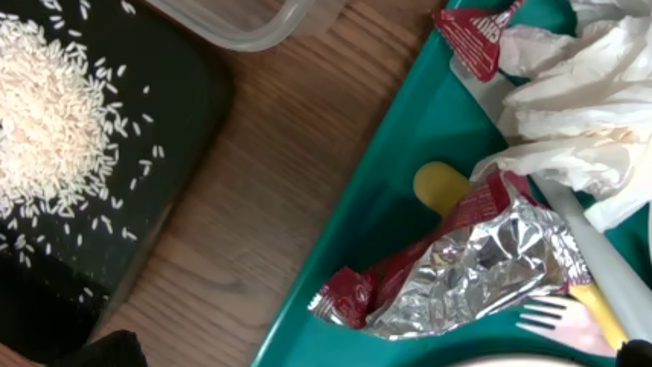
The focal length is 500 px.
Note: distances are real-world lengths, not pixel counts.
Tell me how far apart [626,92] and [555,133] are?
0.03 metres

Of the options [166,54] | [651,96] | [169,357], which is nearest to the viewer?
[651,96]

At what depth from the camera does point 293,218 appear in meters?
0.27

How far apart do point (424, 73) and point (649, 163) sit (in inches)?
3.96

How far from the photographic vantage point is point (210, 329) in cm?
29.3

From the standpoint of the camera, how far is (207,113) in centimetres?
26.0

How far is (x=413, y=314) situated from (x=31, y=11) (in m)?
0.24

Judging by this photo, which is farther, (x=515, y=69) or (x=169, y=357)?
(x=169, y=357)

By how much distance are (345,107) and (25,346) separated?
0.20 meters

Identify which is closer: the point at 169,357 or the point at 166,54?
the point at 166,54

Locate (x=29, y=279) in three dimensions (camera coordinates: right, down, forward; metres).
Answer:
(-0.170, 0.056, 0.305)

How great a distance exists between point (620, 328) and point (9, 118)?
32.4 cm

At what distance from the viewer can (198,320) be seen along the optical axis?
29.3 cm

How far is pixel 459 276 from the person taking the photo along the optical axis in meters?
0.19

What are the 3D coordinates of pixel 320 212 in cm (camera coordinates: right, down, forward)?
(-0.2, 1.5, 26.2)

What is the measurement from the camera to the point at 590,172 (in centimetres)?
18.2

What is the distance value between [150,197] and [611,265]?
0.772ft

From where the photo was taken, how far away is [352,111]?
0.25 metres

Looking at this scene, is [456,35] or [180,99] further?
[180,99]

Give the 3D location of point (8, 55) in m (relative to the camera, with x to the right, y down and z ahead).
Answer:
(-0.163, -0.066, 0.274)

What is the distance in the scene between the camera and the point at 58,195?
11.41 inches

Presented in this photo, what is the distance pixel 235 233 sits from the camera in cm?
27.6

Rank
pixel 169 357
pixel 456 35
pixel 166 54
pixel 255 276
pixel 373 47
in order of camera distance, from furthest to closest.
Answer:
1. pixel 169 357
2. pixel 255 276
3. pixel 166 54
4. pixel 373 47
5. pixel 456 35
